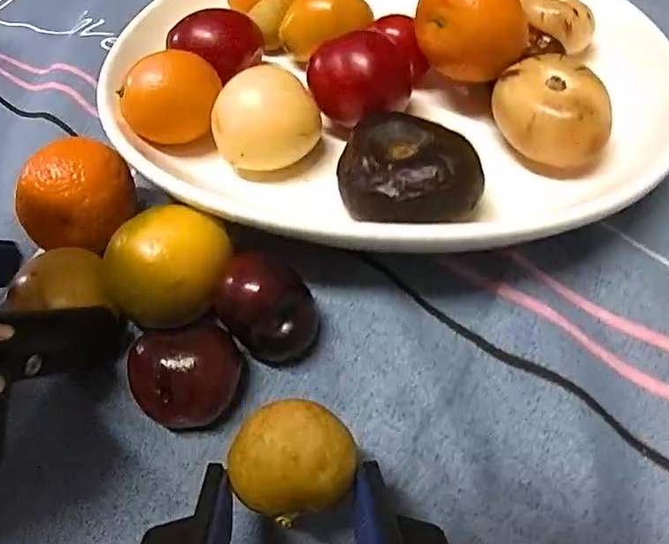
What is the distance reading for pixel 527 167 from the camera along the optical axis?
0.190 metres

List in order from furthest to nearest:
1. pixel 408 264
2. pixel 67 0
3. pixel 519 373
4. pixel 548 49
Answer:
pixel 67 0
pixel 548 49
pixel 408 264
pixel 519 373

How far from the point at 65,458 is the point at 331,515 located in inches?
3.30

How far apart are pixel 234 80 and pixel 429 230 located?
0.094 metres

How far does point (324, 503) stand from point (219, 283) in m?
0.070

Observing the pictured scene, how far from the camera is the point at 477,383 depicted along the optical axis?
14.9 centimetres

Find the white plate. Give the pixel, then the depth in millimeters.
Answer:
(649,154), 163 millimeters

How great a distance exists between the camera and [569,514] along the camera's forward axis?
12.2 cm

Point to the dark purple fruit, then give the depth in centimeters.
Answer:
[411,167], 15.9 centimeters

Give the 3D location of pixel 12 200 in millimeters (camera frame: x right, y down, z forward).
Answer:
(-146, -37, 217)

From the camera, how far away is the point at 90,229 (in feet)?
0.579

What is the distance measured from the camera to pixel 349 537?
12.7 centimetres

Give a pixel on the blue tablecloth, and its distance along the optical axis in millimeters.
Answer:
(614, 438), 133 millimeters

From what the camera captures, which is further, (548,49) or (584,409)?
(548,49)

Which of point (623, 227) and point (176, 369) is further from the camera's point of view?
point (623, 227)

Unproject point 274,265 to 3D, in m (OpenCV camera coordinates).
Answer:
(-0.017, -0.002, 0.151)

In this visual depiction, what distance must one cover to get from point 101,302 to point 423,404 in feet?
0.332

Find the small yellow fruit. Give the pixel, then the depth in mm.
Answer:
[293,455], 106 mm

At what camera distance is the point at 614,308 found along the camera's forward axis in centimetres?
15.9

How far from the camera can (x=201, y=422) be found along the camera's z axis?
14.2cm

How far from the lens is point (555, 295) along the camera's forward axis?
0.536 feet
